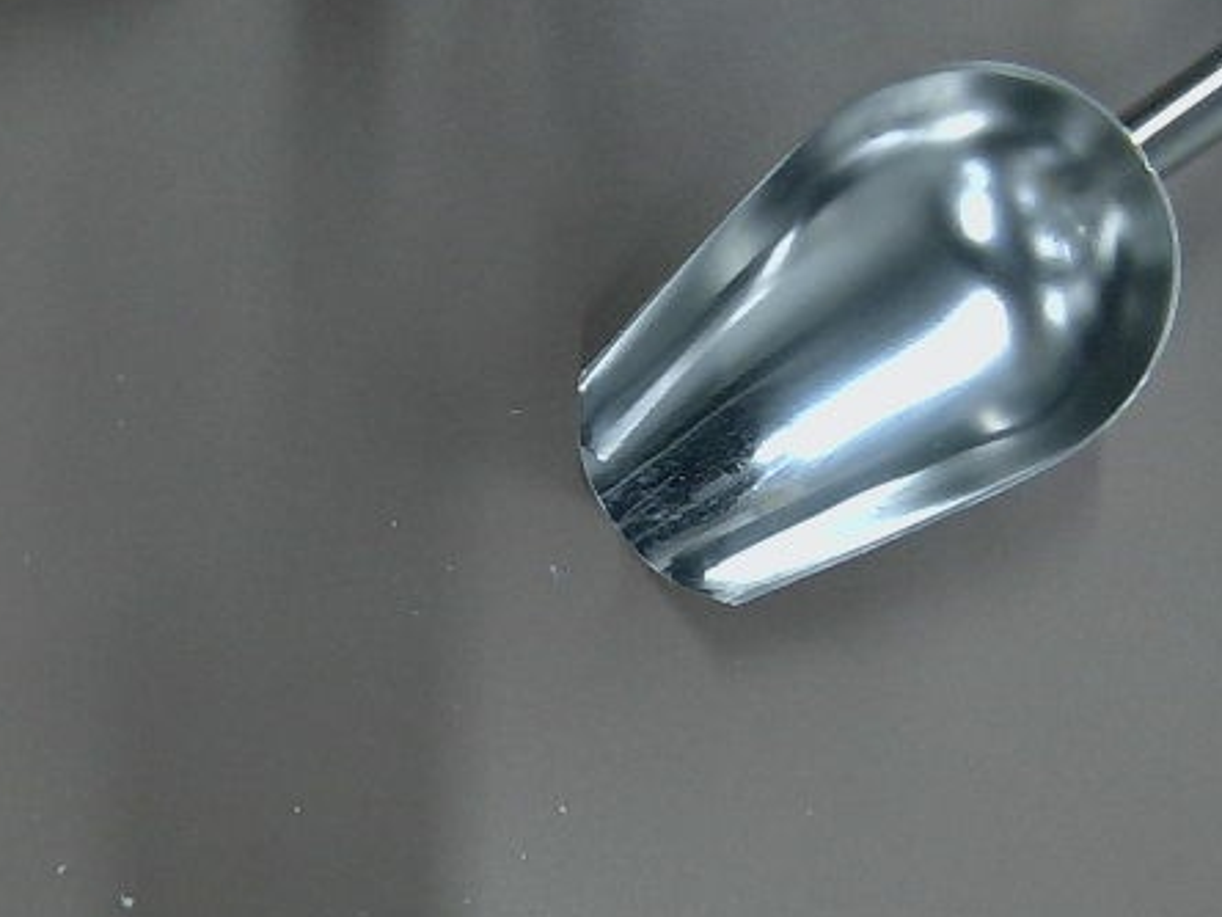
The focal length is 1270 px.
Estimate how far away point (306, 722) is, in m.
0.335
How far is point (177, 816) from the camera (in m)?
0.336
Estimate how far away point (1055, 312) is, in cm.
30.6
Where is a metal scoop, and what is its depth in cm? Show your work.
Location: (931, 309)
Edges: (957, 70), (1124, 405)
Size in the image = √((1124 - 957)² + (405 - 70)²) = 374 px
Real size ≈ 8.8 cm
Distance = focal length · real size / size in the image = 1270 · 8.8 / 374 = 29.9 cm
